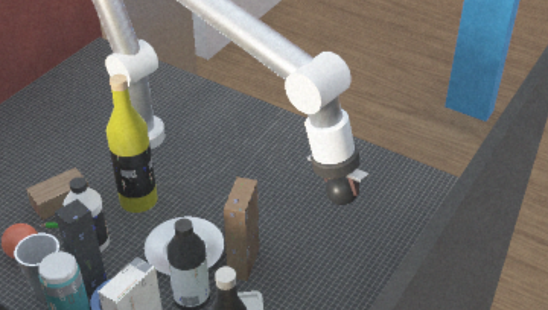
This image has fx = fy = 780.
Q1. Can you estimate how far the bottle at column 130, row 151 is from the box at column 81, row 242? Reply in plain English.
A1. Somewhere around 0.21 metres.

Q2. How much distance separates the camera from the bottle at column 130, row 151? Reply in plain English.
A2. Depth: 1.46 metres.

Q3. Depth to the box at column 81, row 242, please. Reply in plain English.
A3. It's about 1.33 metres away.

